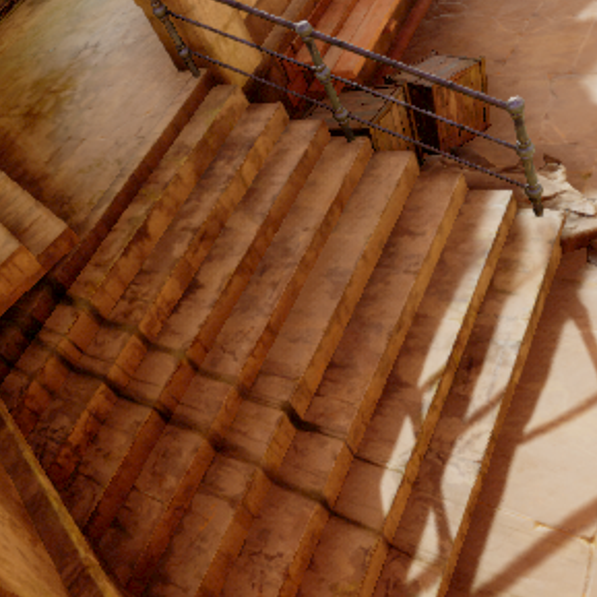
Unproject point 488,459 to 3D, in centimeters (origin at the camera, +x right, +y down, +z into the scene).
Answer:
(101, 88, 405)

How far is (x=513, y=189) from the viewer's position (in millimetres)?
5010

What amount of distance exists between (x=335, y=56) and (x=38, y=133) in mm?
2651

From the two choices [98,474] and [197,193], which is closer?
[98,474]

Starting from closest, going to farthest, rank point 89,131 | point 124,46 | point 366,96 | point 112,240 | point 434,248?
point 112,240 < point 434,248 < point 89,131 < point 366,96 < point 124,46

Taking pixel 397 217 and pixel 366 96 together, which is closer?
pixel 397 217

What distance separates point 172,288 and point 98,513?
56.3 inches

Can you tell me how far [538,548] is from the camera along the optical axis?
3736 millimetres

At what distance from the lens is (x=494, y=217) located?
4.72 metres

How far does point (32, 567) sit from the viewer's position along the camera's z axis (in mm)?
2456

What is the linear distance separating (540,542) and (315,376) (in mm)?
1386

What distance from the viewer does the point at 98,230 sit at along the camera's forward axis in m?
4.27

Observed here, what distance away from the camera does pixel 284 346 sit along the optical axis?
4166 mm

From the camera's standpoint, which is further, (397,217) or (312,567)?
(397,217)

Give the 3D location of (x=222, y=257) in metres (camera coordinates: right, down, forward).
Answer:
(-0.53, -0.28, 4.37)

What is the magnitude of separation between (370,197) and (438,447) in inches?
66.6

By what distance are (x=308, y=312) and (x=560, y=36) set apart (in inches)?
175

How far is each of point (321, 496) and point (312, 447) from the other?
0.29 meters

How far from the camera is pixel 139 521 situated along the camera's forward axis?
3570mm

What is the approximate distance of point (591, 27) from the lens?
270 inches

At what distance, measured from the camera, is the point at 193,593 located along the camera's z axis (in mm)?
3402

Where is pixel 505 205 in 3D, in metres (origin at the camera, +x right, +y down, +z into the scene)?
(1.33, -0.64, 4.76)

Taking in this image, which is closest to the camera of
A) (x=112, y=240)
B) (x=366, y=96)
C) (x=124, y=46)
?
(x=112, y=240)
